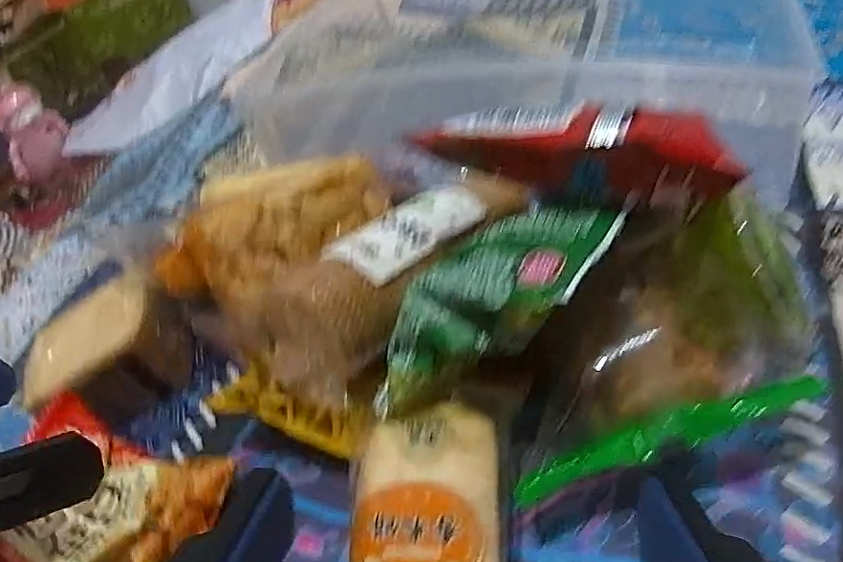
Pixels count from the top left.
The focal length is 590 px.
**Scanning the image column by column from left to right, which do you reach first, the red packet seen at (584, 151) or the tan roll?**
The tan roll

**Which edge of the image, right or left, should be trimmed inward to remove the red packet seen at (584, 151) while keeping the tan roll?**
Right

